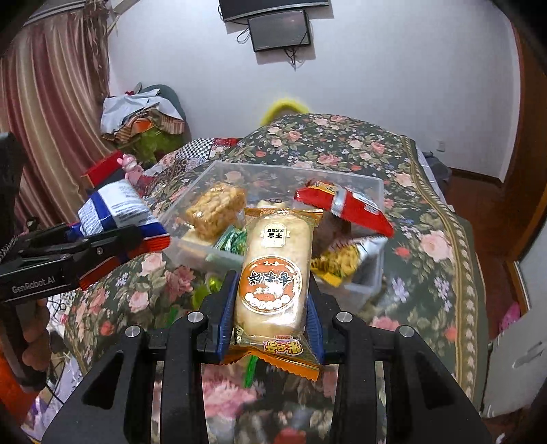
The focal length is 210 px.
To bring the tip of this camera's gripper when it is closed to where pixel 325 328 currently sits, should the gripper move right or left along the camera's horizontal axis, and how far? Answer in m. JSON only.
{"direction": "right", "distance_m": 0.021}

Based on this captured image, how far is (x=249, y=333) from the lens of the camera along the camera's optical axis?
9.2cm

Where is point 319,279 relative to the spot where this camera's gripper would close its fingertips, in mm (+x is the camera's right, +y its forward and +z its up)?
(40, 32, -5)

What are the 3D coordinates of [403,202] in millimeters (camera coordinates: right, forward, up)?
(267, 353, 49)

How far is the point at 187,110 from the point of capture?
1563 mm

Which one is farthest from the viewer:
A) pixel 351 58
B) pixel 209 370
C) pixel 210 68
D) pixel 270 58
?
pixel 210 68

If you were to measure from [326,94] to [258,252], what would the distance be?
155.1cm

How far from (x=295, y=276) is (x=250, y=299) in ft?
0.08

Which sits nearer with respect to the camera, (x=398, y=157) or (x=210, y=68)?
(x=398, y=157)

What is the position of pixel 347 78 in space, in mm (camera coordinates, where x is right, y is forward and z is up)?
(552, 1124, 1028)

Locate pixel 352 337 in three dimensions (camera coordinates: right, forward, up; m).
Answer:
(0.030, 0.062, -0.039)

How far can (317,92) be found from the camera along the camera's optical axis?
1.26 meters

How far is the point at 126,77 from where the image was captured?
1.37 meters

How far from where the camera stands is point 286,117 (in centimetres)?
76.9

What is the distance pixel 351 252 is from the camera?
0.541 ft

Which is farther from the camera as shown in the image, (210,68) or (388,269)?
(210,68)

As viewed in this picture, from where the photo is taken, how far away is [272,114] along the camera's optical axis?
1466 mm

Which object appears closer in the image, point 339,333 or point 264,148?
point 339,333

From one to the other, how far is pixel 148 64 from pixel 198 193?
199.6 centimetres

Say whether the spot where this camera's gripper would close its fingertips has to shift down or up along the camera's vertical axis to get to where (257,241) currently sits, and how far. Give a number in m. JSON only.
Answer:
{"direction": "up", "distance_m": 0.029}

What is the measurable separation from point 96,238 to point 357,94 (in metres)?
1.62

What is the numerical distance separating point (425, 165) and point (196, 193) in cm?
65.5

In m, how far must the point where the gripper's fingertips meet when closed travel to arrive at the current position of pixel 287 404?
0.12

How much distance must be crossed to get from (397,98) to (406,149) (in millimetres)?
1017

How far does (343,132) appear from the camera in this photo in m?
0.62

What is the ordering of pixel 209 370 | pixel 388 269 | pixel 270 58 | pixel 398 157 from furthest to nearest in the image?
1. pixel 270 58
2. pixel 398 157
3. pixel 388 269
4. pixel 209 370

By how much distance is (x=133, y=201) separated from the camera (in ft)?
0.47
